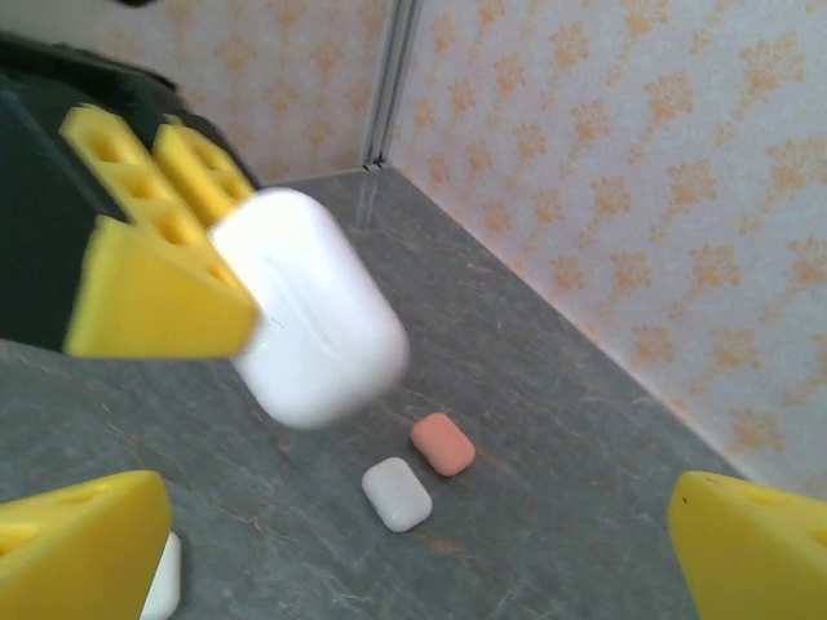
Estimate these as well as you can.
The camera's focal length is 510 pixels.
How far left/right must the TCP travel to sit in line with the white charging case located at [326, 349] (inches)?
0.9 inches to the left

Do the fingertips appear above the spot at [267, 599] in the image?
yes

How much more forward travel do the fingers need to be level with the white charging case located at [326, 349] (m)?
0.039 metres

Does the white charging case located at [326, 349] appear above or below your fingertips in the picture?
above

